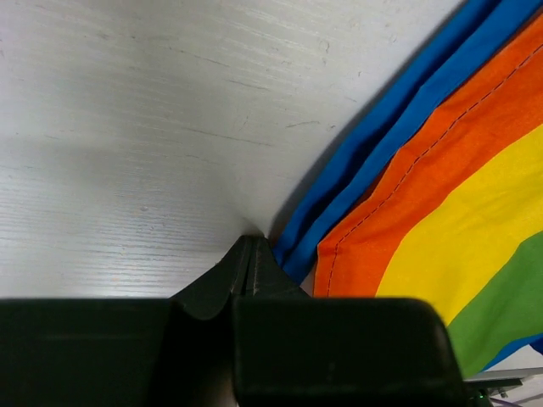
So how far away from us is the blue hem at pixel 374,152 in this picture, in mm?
114 mm.
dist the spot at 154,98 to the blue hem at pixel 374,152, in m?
0.073 m.
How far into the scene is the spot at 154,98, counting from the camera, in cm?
9.4 cm.
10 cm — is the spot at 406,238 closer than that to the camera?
No.
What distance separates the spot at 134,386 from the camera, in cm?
2.9 cm.
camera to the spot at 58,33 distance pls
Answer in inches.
3.1 in.
